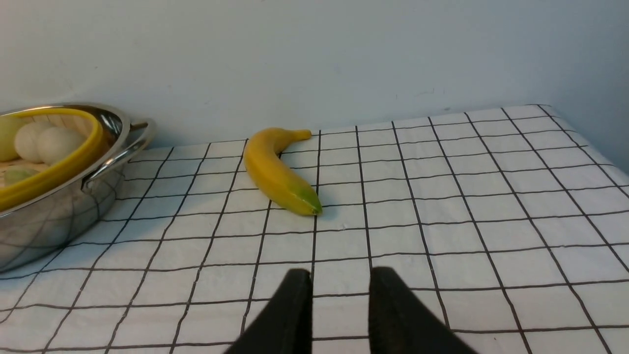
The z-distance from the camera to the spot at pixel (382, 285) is 4.0 inches.
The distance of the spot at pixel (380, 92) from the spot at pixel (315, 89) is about 3.2 inches.
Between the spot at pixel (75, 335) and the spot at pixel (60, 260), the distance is 4.2 inches.
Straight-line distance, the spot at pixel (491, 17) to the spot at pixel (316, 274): 14.4 inches.
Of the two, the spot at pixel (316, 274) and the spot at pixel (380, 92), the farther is the spot at pixel (380, 92).
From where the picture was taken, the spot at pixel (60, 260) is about 16.5 inches away.
